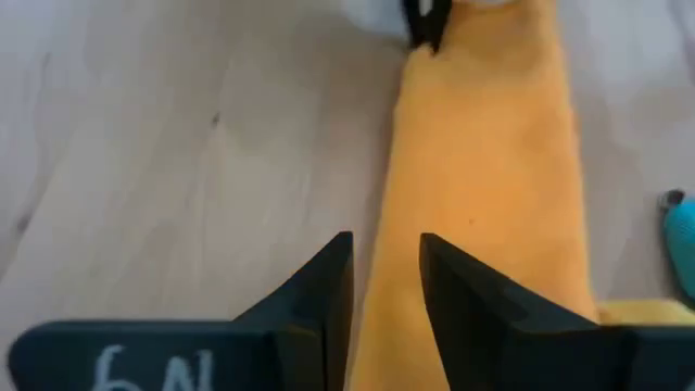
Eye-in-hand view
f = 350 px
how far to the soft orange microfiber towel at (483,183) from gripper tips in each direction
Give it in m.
0.051 m to the right, 0.005 m up, 0.059 m forward

